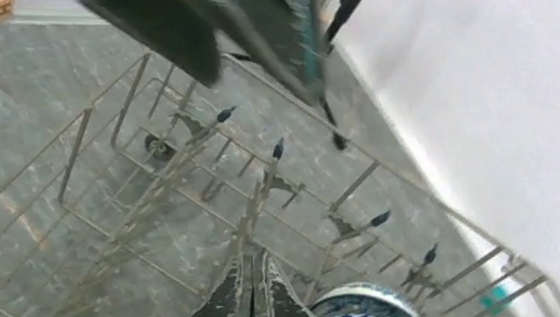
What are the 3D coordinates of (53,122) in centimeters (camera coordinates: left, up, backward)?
(23.6, 3.7, -61.2)

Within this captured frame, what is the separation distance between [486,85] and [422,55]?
0.372 feet

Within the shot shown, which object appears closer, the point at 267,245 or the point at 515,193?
the point at 267,245

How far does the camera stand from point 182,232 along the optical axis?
1.965 ft

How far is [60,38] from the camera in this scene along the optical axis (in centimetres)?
69.0

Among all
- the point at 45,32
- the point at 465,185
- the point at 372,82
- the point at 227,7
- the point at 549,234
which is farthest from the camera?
the point at 372,82

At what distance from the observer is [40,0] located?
2.402 feet

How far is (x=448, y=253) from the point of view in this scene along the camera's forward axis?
770 mm

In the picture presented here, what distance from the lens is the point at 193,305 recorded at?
55.2 cm

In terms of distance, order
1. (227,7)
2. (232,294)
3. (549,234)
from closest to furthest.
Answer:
(232,294) → (227,7) → (549,234)

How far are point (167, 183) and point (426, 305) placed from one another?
33.5 centimetres

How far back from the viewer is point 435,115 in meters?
0.86

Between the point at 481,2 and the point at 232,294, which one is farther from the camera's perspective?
the point at 481,2

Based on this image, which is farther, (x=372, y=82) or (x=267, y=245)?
(x=372, y=82)

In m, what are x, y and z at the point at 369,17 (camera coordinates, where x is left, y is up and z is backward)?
(-0.139, 0.219, -0.945)

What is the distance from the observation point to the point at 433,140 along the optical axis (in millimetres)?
870

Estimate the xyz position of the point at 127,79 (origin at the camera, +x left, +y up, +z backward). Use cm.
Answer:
(18.0, 9.1, -69.8)

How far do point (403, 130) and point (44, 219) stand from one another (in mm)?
549

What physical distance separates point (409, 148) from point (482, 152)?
0.11 metres

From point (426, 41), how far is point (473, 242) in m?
0.29

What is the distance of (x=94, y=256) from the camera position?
0.54 meters

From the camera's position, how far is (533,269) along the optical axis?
76.7cm

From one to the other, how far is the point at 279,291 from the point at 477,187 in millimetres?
759
